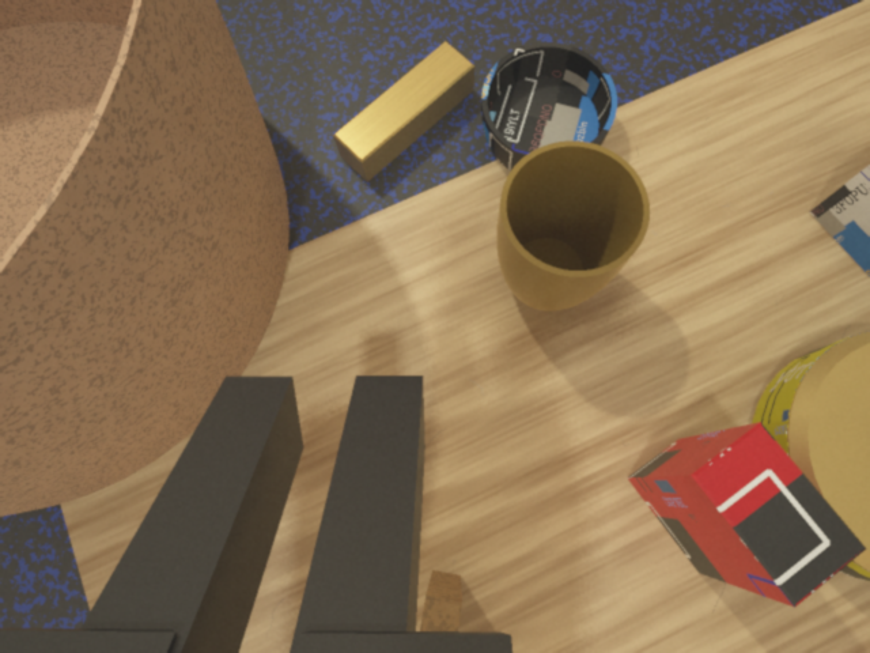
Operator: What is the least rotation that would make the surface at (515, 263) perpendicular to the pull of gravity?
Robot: Approx. 89°
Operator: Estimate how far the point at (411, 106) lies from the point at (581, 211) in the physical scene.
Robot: Approx. 84 mm
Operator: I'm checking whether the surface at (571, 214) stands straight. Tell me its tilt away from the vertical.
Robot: Approx. 10°
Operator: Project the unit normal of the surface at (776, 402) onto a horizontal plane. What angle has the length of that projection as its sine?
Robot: Approx. 90°
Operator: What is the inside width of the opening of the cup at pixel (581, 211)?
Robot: Approx. 42 mm
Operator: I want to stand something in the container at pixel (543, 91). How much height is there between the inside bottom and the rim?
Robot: Approx. 17 mm
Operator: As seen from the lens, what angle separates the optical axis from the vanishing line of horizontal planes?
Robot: Approx. 75°
